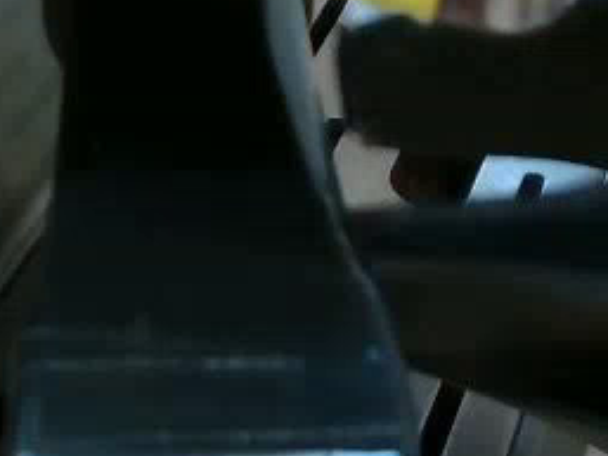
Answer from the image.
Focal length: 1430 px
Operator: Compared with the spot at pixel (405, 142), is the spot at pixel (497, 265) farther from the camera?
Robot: no
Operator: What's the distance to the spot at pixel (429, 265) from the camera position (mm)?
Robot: approx. 205 millimetres
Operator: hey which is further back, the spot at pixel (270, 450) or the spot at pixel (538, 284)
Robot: the spot at pixel (538, 284)
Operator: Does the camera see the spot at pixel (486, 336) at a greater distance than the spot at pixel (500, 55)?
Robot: no
